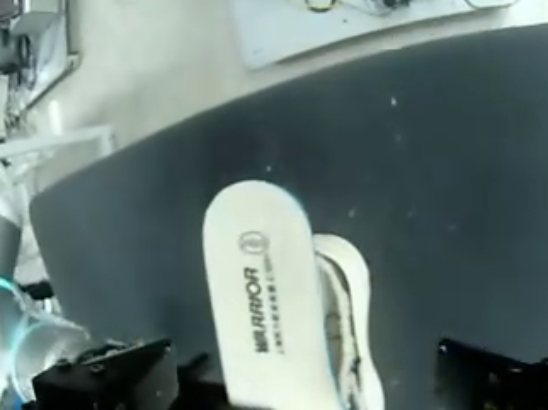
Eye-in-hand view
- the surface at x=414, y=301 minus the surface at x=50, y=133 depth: -143.7 cm
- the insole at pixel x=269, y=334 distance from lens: 19.1 cm
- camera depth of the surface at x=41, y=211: 56.5 cm
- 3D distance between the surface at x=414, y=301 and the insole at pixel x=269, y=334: 16.3 cm
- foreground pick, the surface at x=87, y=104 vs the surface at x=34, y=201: The surface at x=34, y=201
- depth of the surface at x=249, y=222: 18.7 cm
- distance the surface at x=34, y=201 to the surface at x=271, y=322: 59.8 cm
